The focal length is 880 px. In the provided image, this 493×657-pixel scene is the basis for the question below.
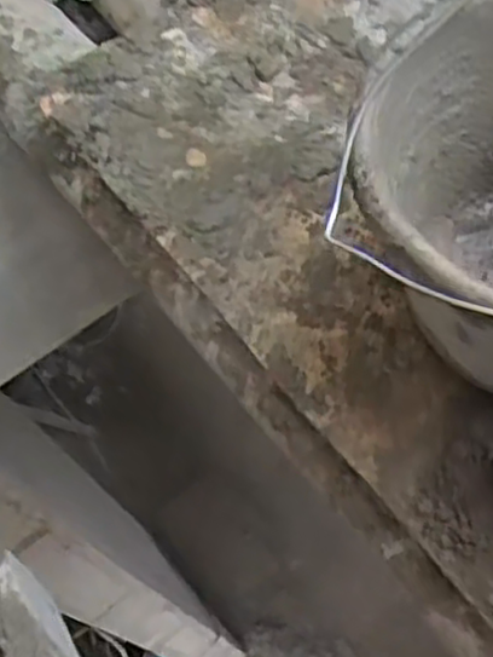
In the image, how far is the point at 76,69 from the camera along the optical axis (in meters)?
0.682

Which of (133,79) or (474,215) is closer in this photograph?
(474,215)

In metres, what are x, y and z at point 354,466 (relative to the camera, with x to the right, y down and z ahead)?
(0.068, 0.086, 0.546)

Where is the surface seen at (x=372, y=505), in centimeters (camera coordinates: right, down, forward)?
(8.1, 11.2, 55.4)

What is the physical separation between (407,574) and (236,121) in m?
0.346

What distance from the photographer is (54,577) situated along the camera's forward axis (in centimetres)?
177.2

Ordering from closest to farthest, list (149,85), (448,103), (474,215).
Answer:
(448,103)
(474,215)
(149,85)

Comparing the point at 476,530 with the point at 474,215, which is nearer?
the point at 476,530

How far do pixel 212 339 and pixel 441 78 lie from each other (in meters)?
0.231

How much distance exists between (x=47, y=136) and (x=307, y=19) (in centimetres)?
21.9

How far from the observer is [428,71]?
0.500m

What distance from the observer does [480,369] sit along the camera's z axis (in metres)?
0.505

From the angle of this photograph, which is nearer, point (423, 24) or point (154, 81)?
point (423, 24)

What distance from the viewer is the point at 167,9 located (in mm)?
717

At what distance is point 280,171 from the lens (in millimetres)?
637

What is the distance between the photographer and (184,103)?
0.667 m

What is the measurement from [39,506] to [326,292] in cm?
95.9

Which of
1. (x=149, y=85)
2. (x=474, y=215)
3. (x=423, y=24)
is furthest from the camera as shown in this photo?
(x=149, y=85)

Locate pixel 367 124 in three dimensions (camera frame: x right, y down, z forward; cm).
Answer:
(6.3, -10.5, 45.0)

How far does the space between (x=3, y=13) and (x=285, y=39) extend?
22.5cm

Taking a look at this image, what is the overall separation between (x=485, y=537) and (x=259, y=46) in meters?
0.410

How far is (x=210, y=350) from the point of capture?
2.035 feet

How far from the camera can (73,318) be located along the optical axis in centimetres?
111.1
